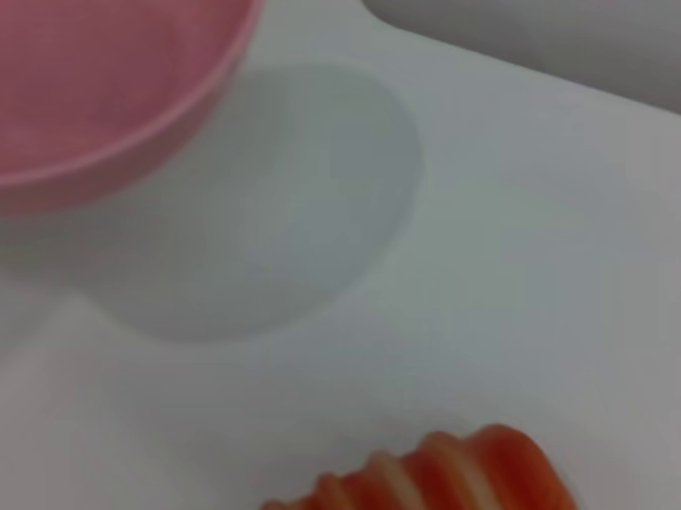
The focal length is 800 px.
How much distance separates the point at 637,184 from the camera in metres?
0.311

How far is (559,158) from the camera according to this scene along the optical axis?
32.6 centimetres

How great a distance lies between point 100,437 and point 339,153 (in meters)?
0.150

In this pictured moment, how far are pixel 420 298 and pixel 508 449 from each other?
0.232 ft

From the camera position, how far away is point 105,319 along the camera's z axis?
295mm

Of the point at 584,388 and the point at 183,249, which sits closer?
the point at 584,388

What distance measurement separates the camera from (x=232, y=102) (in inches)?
14.46

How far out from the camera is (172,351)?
0.283m

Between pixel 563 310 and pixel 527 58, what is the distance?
16.1 centimetres

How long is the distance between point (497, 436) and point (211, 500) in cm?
8.8

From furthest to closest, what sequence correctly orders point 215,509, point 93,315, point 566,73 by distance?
point 566,73, point 93,315, point 215,509

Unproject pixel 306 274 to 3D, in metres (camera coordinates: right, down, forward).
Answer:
(-0.013, 0.007, 0.300)

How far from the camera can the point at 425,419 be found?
0.257 m

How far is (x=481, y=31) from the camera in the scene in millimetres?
396

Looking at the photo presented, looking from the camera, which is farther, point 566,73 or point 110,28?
point 566,73

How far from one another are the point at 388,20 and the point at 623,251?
0.199 m

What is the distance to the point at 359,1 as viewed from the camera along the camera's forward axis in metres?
0.414

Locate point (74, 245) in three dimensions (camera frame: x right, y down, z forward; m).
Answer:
(-0.106, -0.004, 0.321)

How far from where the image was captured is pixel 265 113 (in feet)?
1.184

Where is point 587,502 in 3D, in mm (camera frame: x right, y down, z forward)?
(71, 71, 234)

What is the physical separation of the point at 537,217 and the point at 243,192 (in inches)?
4.66

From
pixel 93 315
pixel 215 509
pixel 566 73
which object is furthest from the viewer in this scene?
pixel 566 73
